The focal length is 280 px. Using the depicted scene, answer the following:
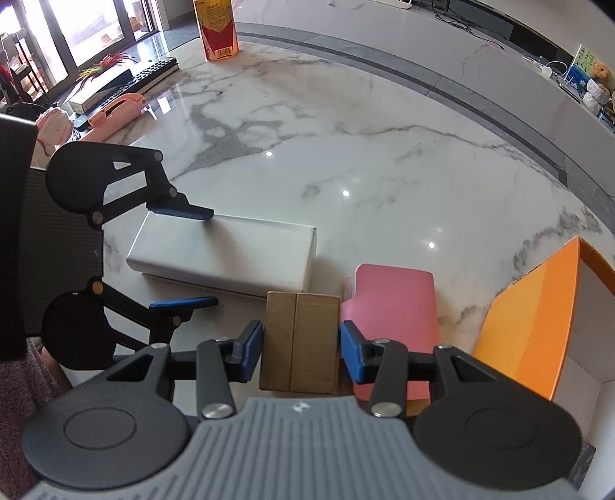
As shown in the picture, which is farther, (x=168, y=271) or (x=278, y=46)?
(x=278, y=46)

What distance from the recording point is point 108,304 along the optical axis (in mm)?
134

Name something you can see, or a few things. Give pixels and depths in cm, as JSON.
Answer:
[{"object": "small square brown cardboard box", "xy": [300, 342], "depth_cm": 14.2}, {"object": "open orange storage box", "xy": [534, 322], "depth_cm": 12.9}, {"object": "white marble counter", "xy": [345, 134], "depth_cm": 31.5}, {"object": "flat pink case", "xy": [391, 304], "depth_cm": 20.2}]

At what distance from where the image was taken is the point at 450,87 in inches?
43.71

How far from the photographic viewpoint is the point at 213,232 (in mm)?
221

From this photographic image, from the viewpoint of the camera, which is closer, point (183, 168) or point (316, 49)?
point (183, 168)

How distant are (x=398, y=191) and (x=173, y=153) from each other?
26.1 cm

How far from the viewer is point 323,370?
13.8 cm

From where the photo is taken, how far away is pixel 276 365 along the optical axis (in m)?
0.138

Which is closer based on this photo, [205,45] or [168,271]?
[168,271]

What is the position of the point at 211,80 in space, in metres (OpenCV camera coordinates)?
(-0.148, -0.289, 0.387)

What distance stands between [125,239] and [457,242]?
0.330 meters

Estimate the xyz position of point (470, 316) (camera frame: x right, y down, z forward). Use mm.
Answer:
(145, 50, 217)

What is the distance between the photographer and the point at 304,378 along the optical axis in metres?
0.136

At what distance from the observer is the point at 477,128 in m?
0.337

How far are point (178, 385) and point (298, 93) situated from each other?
381mm

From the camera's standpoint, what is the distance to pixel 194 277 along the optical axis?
8.18 inches

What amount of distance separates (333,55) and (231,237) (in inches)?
57.01
